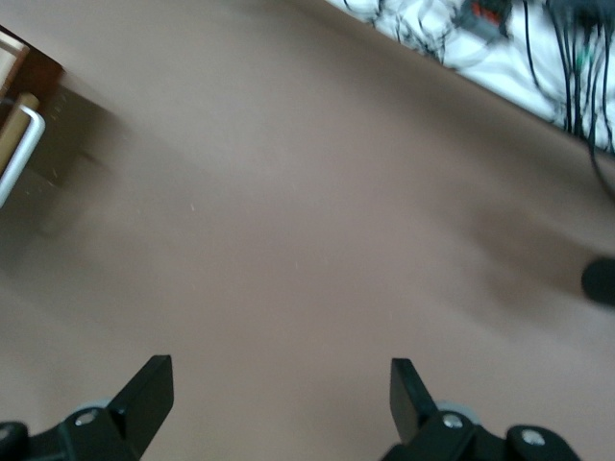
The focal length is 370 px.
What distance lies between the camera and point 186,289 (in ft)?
2.258

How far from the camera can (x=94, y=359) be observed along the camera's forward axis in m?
0.695

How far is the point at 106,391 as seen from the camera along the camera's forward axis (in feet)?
2.277

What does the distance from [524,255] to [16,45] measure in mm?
896

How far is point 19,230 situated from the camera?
2.309 ft

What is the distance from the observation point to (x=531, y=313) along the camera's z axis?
66.0cm

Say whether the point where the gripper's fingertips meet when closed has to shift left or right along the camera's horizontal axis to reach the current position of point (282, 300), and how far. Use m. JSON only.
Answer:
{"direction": "left", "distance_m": 0.038}

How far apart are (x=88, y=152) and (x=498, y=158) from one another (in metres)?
0.759

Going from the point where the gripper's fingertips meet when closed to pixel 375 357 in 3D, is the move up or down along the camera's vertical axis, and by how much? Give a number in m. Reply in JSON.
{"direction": "down", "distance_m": 0.168}

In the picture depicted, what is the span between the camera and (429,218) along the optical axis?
0.669 meters

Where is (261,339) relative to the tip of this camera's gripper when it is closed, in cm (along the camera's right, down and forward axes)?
(-7.7, 13.7, 51.7)

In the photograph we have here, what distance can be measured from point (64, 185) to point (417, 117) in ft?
2.206

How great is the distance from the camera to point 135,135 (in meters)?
0.695

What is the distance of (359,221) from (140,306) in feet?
1.434

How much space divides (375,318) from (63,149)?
0.666 meters

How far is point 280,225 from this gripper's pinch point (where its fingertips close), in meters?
0.524

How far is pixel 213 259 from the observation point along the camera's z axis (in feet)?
2.252

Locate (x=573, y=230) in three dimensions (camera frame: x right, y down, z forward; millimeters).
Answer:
(470, -4, 658)

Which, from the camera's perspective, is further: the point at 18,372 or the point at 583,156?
the point at 18,372

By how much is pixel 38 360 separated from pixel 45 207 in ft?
0.955

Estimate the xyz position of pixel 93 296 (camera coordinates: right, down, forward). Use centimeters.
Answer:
(-40.8, 12.1, 69.6)

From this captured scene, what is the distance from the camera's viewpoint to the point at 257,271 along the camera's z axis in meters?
0.682

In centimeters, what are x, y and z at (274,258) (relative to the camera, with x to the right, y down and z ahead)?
(-6.5, 4.9, 68.1)
